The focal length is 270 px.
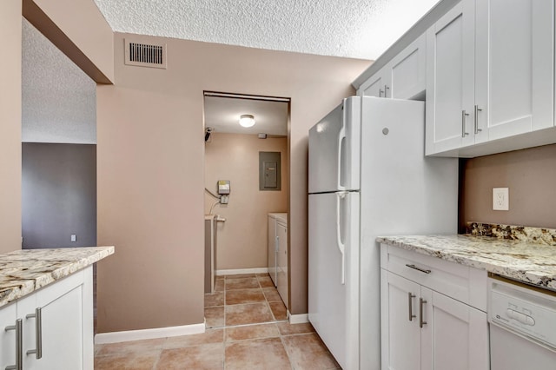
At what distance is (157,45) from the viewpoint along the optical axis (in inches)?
87.7

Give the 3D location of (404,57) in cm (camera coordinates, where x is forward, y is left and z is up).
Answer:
(186, -88, 89)

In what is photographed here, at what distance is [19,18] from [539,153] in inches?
101

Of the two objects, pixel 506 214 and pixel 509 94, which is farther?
pixel 506 214

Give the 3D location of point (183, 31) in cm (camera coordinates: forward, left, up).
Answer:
(217, 77, 125)

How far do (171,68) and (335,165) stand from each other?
5.31 feet

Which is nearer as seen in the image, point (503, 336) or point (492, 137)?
point (503, 336)

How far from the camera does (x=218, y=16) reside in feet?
6.51

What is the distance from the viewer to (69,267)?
2.88 feet

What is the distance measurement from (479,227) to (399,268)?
65 centimetres

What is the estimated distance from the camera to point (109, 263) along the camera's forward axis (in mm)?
2148

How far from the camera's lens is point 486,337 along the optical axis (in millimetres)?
970

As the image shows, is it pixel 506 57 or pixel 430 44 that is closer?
pixel 506 57

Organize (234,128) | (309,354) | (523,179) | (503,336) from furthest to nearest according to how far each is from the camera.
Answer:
1. (234,128)
2. (309,354)
3. (523,179)
4. (503,336)

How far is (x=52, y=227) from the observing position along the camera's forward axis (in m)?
5.55

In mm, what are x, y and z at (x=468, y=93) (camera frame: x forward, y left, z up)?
(1365, -976, 469)

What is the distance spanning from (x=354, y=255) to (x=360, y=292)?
221 millimetres

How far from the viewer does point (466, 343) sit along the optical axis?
1.05 metres

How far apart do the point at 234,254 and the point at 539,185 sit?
11.9ft

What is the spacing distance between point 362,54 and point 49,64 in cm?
295

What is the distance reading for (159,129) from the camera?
2244 millimetres

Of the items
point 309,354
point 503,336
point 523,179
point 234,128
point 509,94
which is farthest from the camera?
point 234,128

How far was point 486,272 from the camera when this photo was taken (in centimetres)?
98
